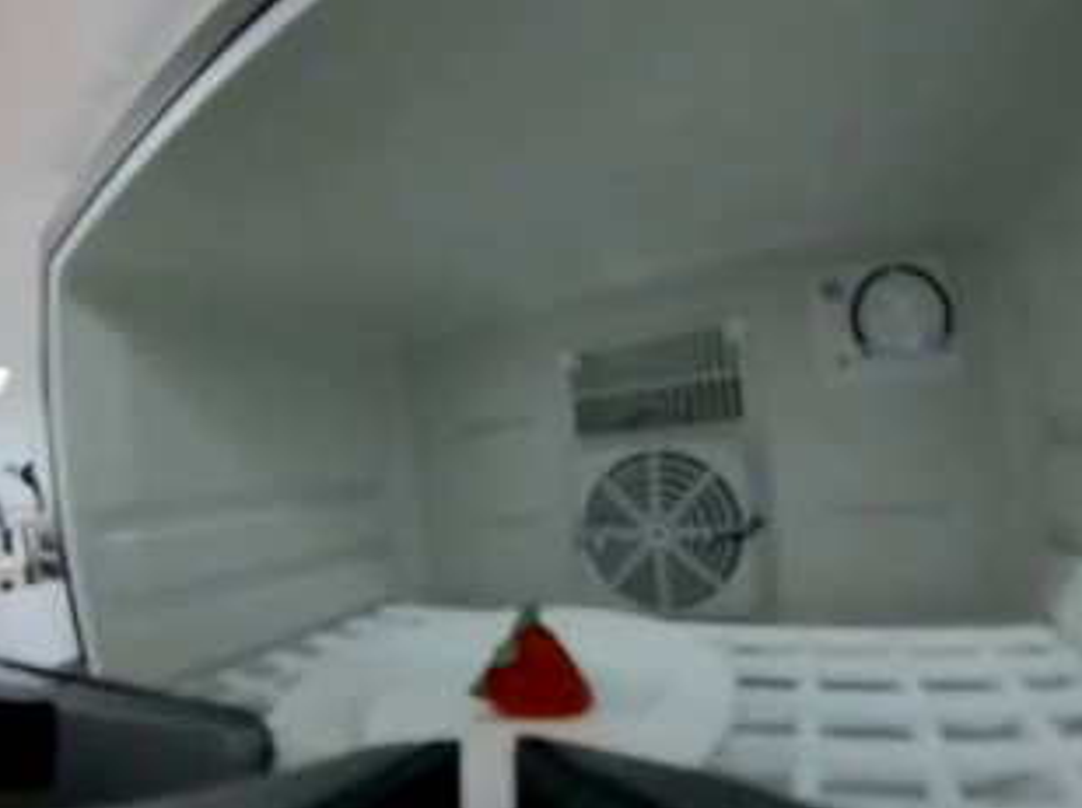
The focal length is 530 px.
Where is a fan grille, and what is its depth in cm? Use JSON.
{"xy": [667, 529], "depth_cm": 24.8}
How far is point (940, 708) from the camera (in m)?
0.126
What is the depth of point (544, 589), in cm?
29.9
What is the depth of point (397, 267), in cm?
22.9
